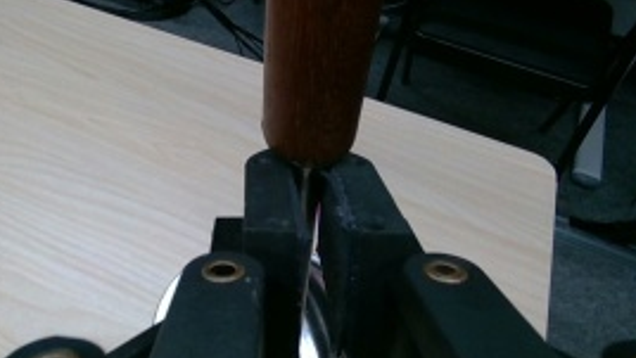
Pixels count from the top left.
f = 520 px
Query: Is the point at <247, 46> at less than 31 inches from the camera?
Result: nope
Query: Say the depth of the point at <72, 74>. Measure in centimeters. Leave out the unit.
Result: 50.6
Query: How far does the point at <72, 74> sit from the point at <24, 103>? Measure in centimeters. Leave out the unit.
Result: 6.0
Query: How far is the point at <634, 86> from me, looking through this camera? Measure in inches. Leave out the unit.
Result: 71.3
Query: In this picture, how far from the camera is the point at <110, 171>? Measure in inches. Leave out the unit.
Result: 16.7
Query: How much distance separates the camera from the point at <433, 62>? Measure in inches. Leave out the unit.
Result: 68.4
